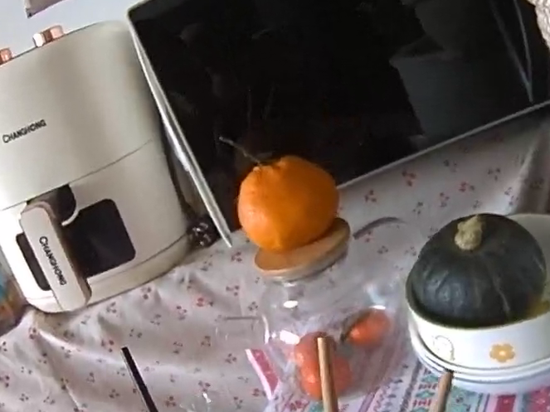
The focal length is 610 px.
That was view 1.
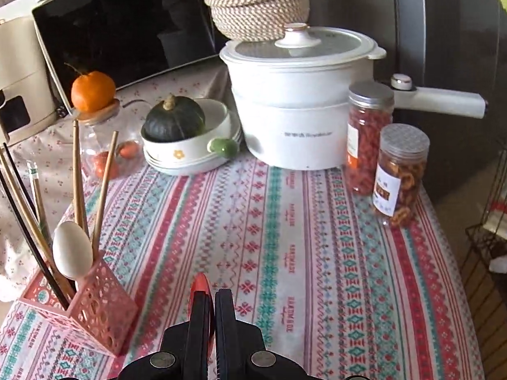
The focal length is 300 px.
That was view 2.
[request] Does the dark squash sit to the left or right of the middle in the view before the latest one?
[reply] Right.
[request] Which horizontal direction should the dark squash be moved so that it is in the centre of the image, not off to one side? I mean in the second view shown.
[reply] Right.
